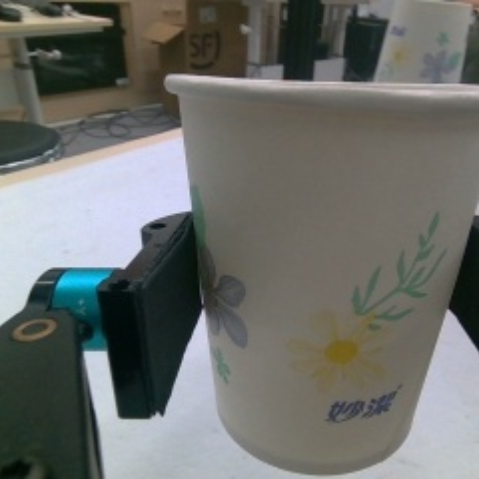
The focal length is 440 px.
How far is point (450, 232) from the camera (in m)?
0.075
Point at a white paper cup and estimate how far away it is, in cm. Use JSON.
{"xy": [424, 46], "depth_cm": 29.4}
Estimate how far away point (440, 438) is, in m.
0.203
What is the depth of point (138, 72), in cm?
266.5
